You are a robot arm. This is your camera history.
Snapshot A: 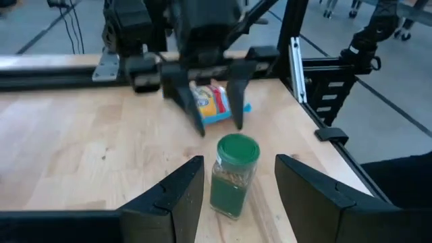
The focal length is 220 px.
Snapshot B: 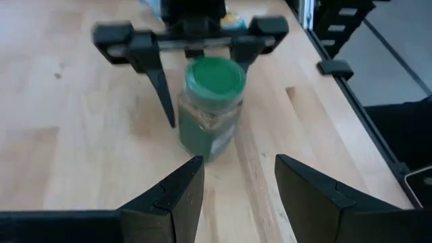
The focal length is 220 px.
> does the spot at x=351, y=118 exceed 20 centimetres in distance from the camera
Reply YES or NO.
YES
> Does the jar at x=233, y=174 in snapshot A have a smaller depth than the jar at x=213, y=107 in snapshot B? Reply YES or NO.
NO
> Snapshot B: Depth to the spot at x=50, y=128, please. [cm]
23 centimetres
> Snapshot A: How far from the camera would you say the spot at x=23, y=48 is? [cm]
244 centimetres
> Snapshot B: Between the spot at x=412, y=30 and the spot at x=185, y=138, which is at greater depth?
the spot at x=412, y=30
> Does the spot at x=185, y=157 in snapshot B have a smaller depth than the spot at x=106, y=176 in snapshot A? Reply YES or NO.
YES
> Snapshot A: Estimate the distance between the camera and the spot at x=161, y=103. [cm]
45 centimetres
